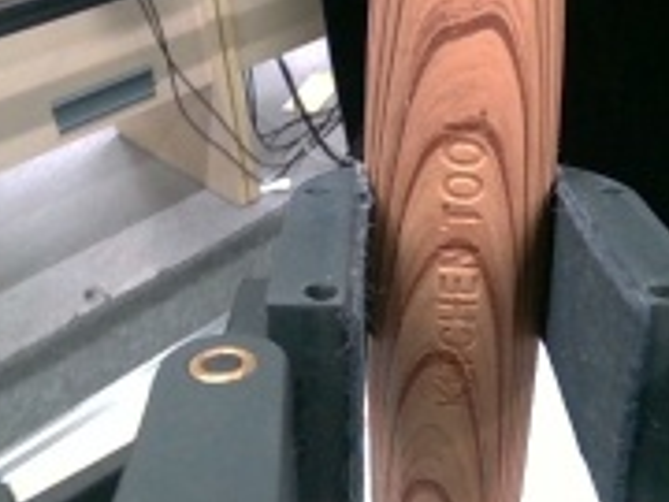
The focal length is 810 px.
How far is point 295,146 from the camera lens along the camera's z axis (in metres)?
1.993

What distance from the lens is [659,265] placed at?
0.270 ft

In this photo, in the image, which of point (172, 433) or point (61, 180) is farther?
point (61, 180)

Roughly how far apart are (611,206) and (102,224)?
185.9 cm

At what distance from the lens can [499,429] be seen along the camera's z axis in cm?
12.0

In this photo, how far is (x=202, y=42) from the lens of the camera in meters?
1.620

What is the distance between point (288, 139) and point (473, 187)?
76.00 inches

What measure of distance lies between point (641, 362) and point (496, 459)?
50 millimetres

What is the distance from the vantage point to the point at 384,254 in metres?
0.112

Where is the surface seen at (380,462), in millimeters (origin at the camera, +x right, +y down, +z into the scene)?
(8, 33, 131)

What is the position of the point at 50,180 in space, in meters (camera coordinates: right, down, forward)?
(-0.709, -0.180, 2.036)

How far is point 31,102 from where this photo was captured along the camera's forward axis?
4.743 ft

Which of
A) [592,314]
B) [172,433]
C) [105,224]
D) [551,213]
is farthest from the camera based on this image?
[105,224]

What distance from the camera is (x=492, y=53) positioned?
0.093m

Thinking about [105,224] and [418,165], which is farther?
[105,224]

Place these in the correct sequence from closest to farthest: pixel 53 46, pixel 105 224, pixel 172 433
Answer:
pixel 172 433 < pixel 53 46 < pixel 105 224

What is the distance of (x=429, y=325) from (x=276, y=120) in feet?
6.388

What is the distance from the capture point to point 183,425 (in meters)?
0.066

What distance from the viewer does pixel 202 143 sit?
6.091 ft

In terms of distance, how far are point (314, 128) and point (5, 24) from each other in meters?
1.034

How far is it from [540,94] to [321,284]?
39mm

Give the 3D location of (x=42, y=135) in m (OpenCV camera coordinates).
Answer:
(-0.535, -0.214, 1.489)

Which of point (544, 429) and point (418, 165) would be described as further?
point (544, 429)
